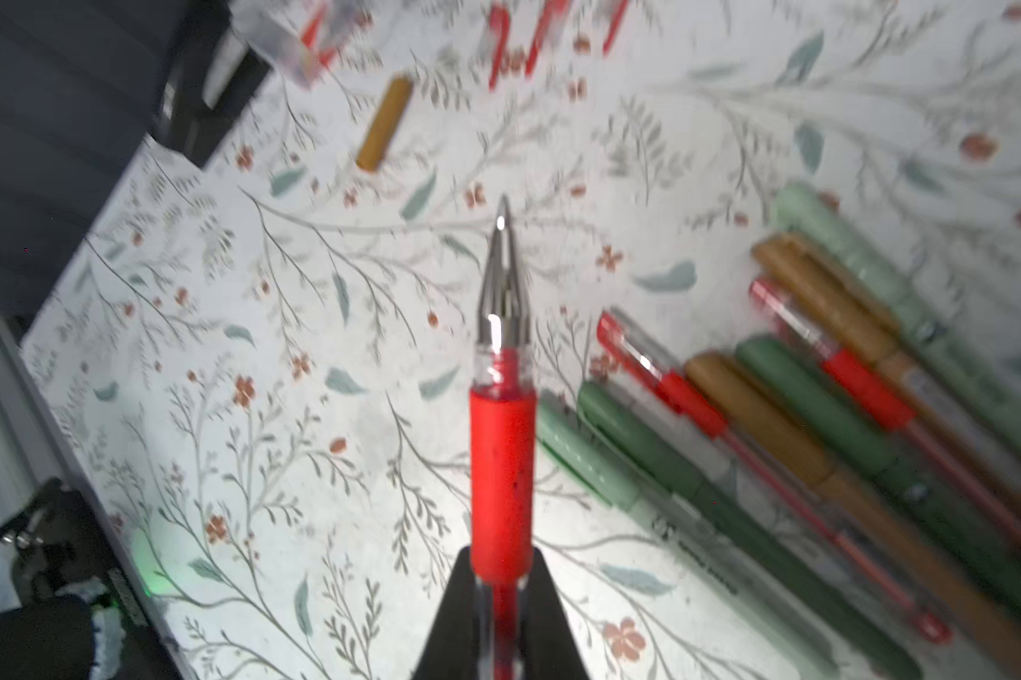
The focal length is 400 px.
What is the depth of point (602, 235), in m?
0.194
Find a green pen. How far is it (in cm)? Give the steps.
Pixel: (591, 464)
Endpoints: (675, 554), (704, 521)
Apparent size = √((704 − 675)² + (554 − 521)²) = 44 px
Real size ≈ 1.7 cm
Depth = focal length × real size ÷ apparent size = 400 × 1.7 ÷ 44 = 15.5 cm
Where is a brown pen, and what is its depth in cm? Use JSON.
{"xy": [725, 383], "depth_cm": 15.5}
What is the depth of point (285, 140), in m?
0.280
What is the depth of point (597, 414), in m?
0.168
